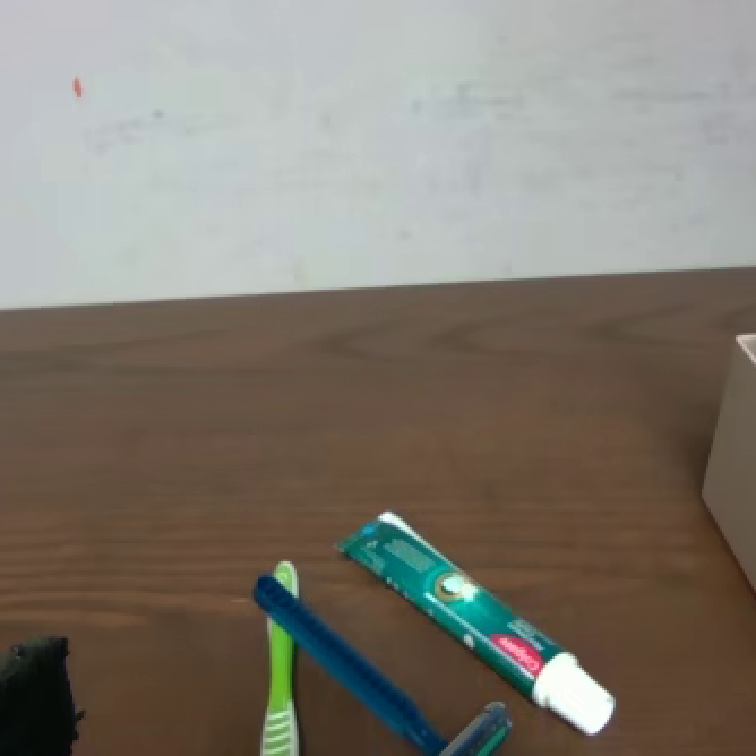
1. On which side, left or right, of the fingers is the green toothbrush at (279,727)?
Left.
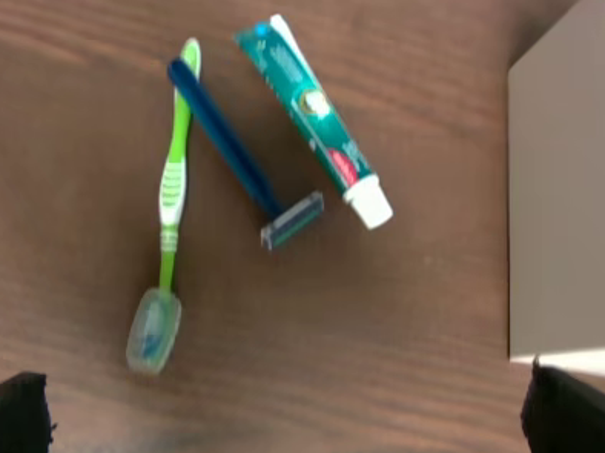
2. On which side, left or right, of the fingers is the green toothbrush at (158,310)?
Left.
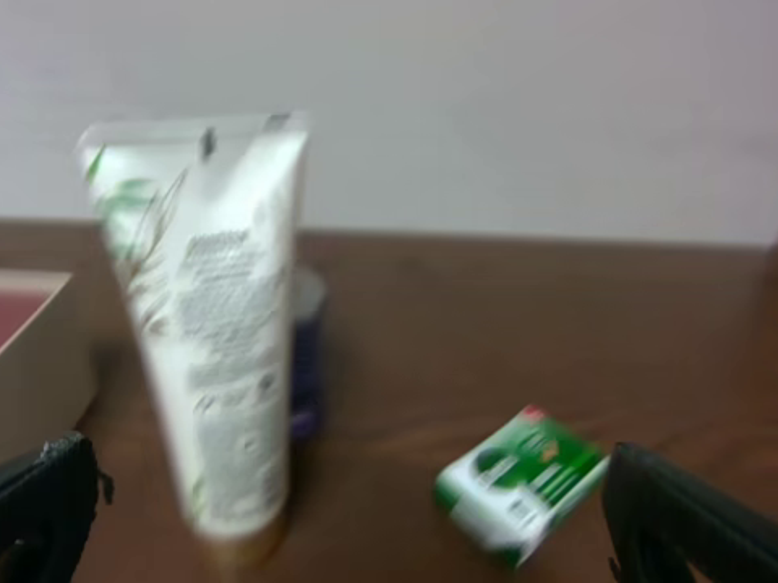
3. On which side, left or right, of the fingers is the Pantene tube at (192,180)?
Left.
